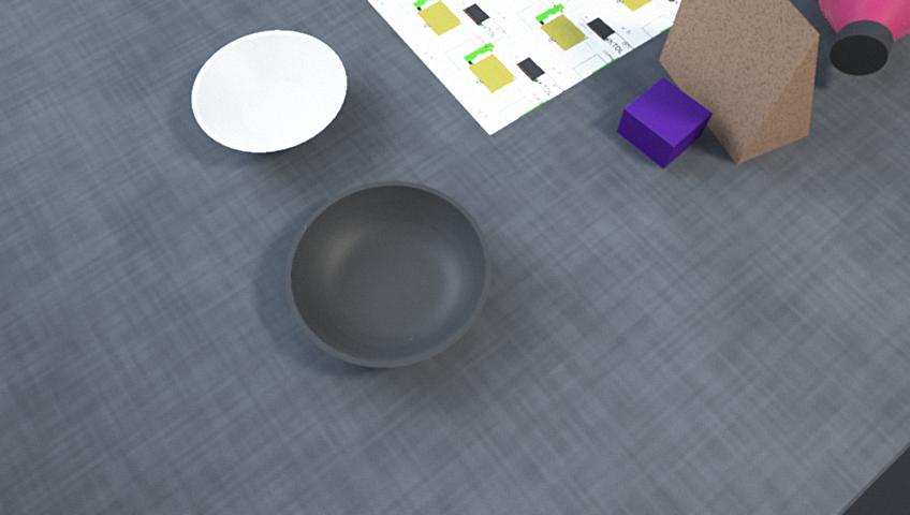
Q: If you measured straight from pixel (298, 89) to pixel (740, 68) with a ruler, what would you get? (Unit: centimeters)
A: 25.8
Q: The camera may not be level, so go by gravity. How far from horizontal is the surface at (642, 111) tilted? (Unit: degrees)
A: 0
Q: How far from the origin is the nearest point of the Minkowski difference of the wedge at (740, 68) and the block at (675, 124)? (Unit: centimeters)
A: 0.8
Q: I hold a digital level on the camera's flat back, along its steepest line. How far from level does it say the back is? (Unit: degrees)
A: 26
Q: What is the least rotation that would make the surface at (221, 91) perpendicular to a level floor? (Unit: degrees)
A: 47
